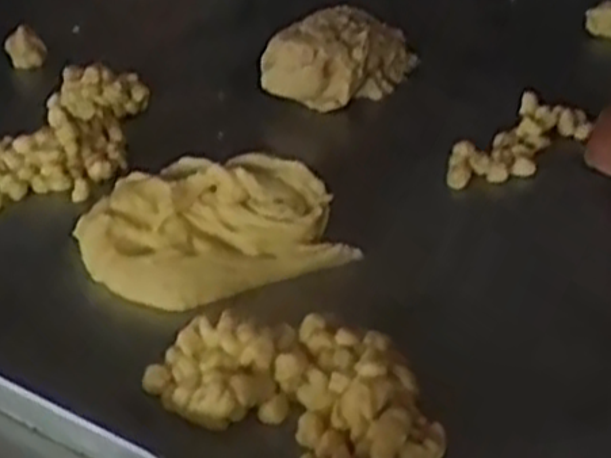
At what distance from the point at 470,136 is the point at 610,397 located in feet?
1.236

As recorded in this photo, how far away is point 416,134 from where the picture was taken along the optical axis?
104.2cm

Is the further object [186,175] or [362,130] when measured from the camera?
[362,130]

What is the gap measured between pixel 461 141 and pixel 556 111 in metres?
0.125

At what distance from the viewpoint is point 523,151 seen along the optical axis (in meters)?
0.979

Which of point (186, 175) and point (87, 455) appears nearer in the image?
point (87, 455)

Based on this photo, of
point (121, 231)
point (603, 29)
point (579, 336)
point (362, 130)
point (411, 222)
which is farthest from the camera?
point (603, 29)

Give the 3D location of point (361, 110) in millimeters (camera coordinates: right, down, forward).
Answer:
(62, -132, 1122)

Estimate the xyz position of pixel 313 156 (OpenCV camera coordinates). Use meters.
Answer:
(0.009, -0.081, 1.133)

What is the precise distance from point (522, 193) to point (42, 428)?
494 mm

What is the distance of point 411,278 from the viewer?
0.945 metres

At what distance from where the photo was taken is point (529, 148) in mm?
984

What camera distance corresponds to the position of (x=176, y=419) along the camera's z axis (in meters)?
0.695

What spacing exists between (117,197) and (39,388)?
0.237 metres

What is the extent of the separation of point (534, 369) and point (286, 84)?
1.666 ft

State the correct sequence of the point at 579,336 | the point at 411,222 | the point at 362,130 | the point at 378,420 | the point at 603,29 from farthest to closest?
the point at 603,29, the point at 362,130, the point at 411,222, the point at 579,336, the point at 378,420

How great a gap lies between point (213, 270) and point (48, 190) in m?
0.250

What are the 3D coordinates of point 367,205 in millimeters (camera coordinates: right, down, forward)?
(64, -25, 1047)

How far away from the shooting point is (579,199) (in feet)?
3.005

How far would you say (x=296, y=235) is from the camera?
832 millimetres

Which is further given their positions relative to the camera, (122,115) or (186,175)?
(122,115)

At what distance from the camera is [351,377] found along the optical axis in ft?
2.176

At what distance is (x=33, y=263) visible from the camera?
868 millimetres
